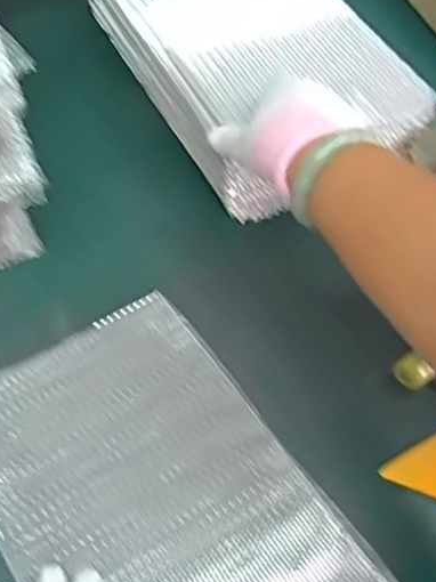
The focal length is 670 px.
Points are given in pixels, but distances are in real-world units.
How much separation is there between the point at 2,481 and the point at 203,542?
0.467 ft

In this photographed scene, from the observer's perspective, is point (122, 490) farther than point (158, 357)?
No

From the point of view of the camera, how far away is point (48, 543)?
0.415 metres

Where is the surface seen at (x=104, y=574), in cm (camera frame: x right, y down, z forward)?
(-7.3, 18.3, 40.9)

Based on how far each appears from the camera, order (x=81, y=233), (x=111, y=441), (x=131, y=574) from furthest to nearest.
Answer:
(x=81, y=233)
(x=111, y=441)
(x=131, y=574)

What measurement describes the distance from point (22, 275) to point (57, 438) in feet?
0.524

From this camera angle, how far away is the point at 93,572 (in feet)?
1.315

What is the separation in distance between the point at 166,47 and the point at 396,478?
435 millimetres

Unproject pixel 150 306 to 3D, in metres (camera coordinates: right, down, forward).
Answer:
(-0.055, 0.014, 0.536)

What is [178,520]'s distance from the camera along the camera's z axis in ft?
1.433

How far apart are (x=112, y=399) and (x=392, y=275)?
0.214 meters

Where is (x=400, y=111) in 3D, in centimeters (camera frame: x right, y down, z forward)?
(16.0, -15.7, 63.9)

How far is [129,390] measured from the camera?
49.0cm

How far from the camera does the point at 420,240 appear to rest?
15.36 inches

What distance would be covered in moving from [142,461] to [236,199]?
0.252 metres

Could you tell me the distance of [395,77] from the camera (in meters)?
0.642

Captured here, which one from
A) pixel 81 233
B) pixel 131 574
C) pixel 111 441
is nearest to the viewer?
pixel 131 574

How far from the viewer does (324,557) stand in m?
0.427

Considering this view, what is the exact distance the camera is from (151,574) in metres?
0.412

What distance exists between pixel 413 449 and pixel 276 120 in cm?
25.9

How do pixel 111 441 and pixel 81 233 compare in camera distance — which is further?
pixel 81 233

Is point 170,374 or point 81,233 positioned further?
point 81,233

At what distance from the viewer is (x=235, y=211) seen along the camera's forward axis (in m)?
0.602
